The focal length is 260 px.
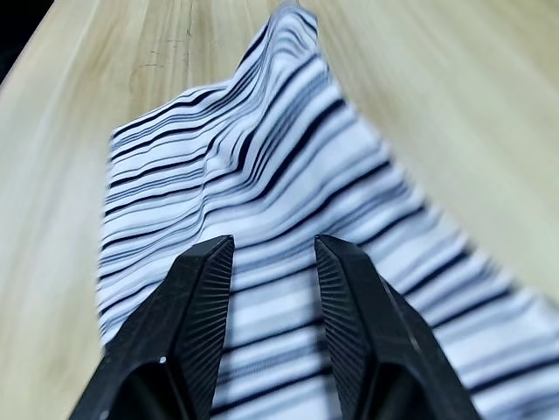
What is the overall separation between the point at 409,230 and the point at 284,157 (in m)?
0.06

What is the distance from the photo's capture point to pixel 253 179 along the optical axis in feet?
0.45

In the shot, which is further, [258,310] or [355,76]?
[355,76]

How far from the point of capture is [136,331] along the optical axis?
0.06 metres

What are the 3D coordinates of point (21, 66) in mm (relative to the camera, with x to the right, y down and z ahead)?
(-310, -191, 310)

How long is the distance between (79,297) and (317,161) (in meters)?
0.14

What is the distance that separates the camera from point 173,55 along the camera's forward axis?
0.25 metres

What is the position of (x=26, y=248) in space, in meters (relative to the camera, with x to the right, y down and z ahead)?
(-0.157, 0.014, 0.164)

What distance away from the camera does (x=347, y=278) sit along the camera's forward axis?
0.218ft

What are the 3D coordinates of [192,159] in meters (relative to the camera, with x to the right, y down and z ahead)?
(-0.054, -0.041, 0.167)

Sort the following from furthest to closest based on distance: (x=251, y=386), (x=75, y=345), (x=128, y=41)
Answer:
1. (x=128, y=41)
2. (x=75, y=345)
3. (x=251, y=386)

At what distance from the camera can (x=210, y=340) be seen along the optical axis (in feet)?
0.23

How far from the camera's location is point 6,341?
0.14m

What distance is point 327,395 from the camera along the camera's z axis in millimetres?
90

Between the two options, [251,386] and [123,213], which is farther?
[123,213]

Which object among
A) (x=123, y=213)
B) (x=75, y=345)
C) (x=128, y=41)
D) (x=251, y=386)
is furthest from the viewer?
(x=128, y=41)

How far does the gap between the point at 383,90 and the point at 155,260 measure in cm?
17.1

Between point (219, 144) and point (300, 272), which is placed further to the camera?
point (219, 144)

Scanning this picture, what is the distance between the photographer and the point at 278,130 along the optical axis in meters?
0.13

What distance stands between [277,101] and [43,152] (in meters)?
0.20

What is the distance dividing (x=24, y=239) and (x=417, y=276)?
226 mm

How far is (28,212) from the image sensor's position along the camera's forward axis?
7.08 inches

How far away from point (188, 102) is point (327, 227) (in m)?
0.16
